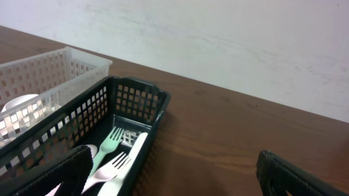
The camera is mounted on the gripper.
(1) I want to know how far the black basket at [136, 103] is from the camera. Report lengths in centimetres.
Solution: 34.9
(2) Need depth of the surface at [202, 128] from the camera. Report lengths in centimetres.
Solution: 39.6
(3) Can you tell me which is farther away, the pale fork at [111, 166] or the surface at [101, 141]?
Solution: surface at [101, 141]
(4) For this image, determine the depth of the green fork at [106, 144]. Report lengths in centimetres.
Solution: 29.0
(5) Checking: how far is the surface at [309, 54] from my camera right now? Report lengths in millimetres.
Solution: 517
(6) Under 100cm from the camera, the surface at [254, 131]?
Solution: yes
